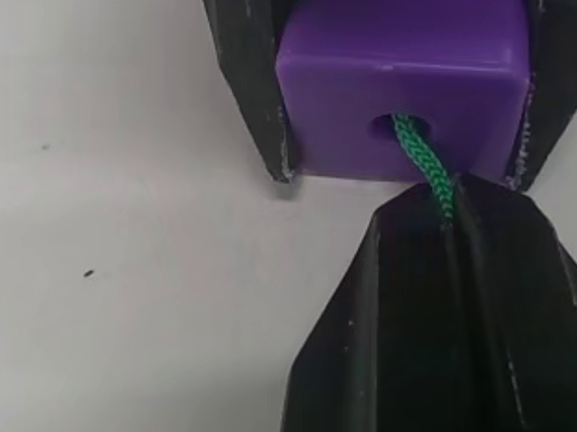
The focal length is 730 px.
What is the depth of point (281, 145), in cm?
9.7
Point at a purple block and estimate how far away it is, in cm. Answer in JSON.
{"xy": [407, 19], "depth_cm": 8.8}
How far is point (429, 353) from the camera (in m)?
0.062
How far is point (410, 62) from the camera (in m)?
0.085
